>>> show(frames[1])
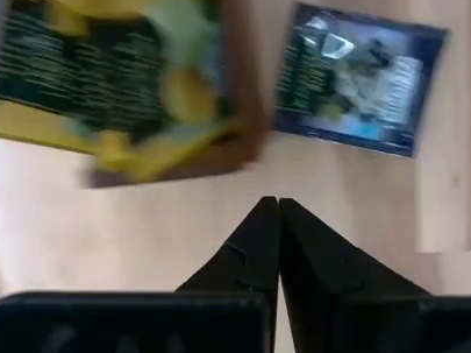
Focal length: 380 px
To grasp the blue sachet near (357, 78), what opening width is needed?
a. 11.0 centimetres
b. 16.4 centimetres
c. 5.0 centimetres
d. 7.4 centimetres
d
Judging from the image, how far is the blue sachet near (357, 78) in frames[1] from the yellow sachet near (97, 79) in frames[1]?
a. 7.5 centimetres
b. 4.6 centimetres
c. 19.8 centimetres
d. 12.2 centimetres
d
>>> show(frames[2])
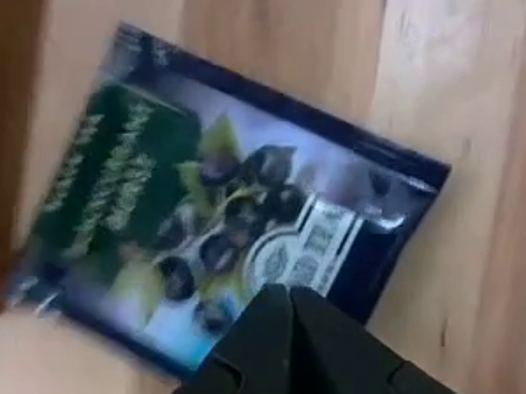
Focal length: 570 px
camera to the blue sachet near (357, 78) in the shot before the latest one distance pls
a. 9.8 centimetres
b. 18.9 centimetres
b
